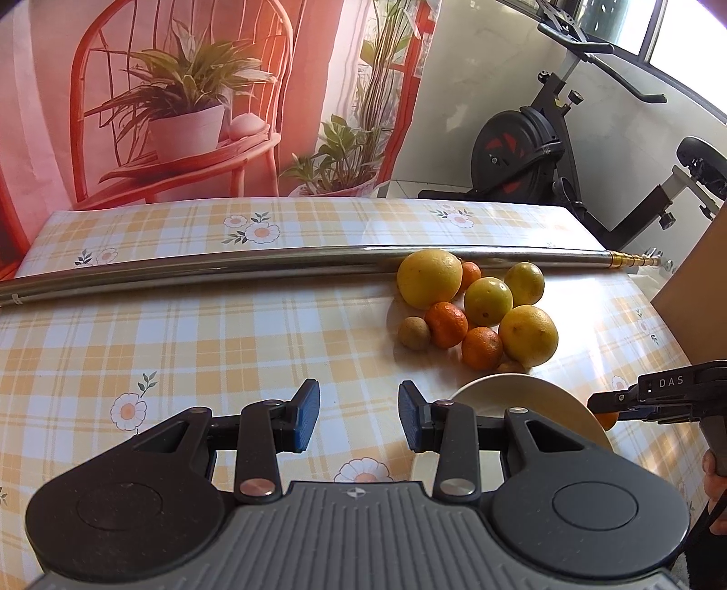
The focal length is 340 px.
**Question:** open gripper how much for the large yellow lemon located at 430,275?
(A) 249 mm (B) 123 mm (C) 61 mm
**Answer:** (C)

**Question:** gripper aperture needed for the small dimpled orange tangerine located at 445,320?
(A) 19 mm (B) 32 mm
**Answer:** (B)

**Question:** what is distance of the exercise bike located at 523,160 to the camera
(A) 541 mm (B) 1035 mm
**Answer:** (B)

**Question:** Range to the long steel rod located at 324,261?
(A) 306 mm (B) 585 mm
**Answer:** (A)

